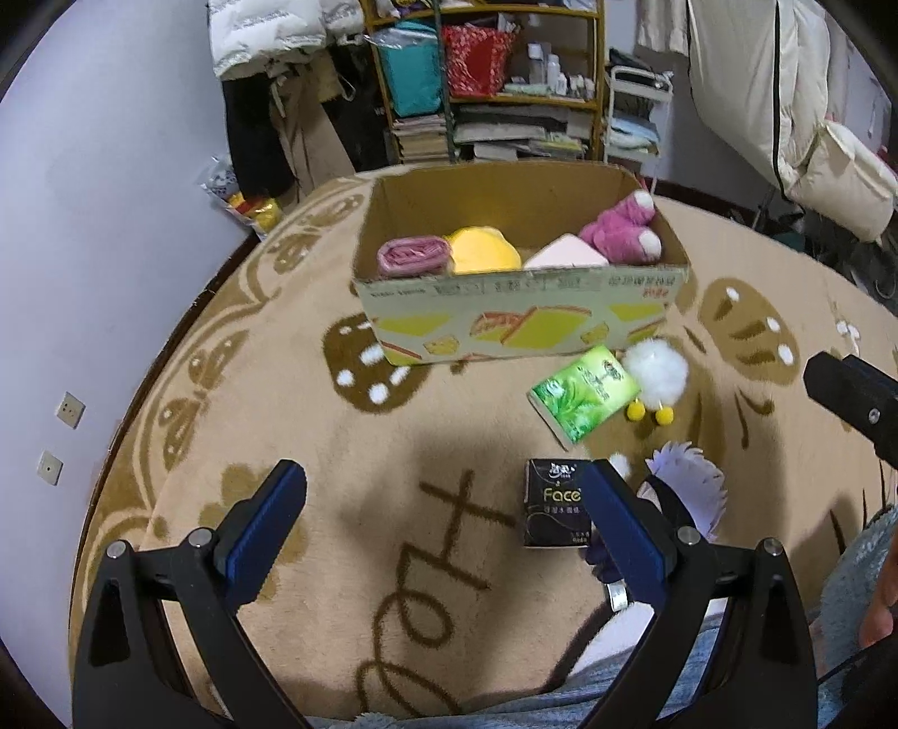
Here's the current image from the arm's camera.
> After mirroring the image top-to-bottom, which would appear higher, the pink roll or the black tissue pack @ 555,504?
the black tissue pack
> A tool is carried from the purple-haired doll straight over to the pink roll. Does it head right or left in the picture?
left
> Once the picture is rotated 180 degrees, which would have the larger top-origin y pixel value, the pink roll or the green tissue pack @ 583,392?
the pink roll
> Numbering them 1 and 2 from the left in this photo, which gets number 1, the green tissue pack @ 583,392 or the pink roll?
the pink roll
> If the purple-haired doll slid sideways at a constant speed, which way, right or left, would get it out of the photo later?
left
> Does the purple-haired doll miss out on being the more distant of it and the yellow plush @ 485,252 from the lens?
yes
